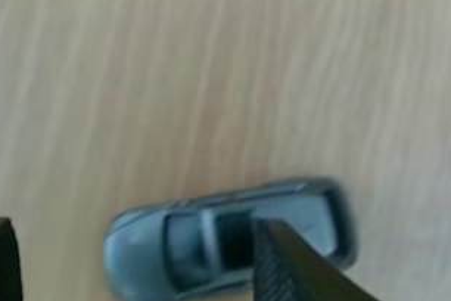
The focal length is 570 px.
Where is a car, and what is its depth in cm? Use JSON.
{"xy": [170, 253], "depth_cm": 15.4}
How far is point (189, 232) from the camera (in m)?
0.15
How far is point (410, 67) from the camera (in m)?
0.17
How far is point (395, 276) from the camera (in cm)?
16.1
